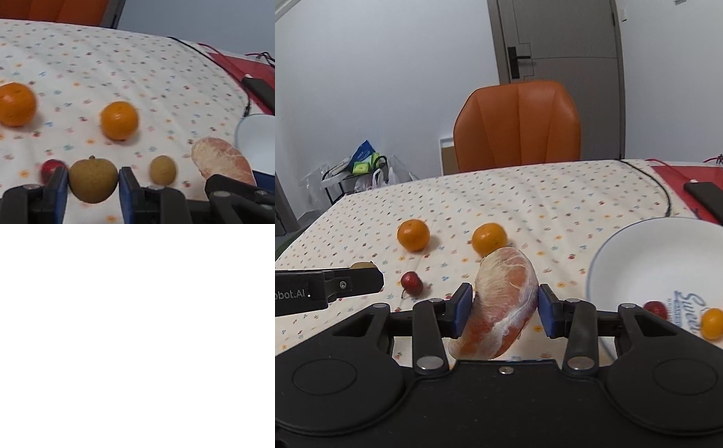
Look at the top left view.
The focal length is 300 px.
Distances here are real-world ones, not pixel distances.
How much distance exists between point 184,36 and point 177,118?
45.64 inches

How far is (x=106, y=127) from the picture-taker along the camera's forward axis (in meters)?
0.30

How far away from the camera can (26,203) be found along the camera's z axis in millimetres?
91

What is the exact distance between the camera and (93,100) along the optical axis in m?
0.34

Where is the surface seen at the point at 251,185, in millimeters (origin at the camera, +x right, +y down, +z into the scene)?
(76, 47, 183)

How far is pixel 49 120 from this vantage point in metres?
0.30

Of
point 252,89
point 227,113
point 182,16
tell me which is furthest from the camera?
point 182,16

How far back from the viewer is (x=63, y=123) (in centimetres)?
30.2

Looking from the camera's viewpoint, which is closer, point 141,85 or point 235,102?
point 141,85

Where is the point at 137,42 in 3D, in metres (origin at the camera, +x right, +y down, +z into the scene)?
(0.002, -0.127, 0.543)

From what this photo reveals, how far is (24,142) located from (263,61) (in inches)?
26.72

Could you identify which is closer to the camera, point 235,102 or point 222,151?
point 222,151

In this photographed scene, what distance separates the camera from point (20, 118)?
0.26m

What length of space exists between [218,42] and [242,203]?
1.25 m

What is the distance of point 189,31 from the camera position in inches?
56.04

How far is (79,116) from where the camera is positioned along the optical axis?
0.32m

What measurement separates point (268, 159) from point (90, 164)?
0.29 m

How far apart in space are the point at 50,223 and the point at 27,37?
0.38 meters

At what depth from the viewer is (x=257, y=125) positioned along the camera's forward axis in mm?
372

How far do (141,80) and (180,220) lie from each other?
0.35 meters

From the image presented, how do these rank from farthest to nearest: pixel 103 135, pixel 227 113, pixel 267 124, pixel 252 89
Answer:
pixel 252 89 > pixel 227 113 > pixel 267 124 > pixel 103 135

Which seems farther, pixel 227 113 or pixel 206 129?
pixel 227 113

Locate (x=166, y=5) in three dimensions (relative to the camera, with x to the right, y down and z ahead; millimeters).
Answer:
(170, -579, 1583)
